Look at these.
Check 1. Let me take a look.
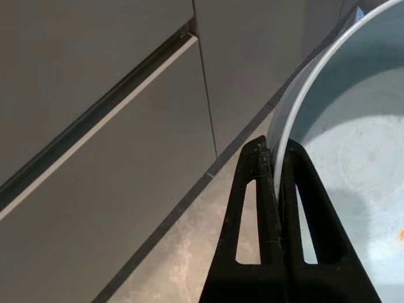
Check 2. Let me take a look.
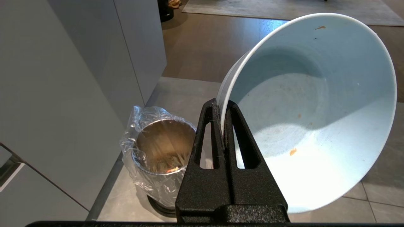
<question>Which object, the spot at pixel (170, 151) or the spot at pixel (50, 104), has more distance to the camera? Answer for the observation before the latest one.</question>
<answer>the spot at pixel (170, 151)</answer>
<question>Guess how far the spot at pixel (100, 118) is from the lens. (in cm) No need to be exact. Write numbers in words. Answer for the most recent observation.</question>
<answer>sixty-three centimetres</answer>
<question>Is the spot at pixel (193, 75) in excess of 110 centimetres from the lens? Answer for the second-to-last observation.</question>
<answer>no</answer>
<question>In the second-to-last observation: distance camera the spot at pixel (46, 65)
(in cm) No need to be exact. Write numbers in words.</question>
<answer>thirty-two centimetres</answer>
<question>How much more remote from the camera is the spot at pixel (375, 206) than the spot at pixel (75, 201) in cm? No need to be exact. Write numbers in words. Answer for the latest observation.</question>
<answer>seventeen centimetres</answer>
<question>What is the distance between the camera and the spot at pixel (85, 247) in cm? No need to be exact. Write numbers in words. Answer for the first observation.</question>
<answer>fifty-one centimetres</answer>
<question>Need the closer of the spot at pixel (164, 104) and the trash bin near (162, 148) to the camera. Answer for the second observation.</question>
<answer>the trash bin near (162, 148)</answer>
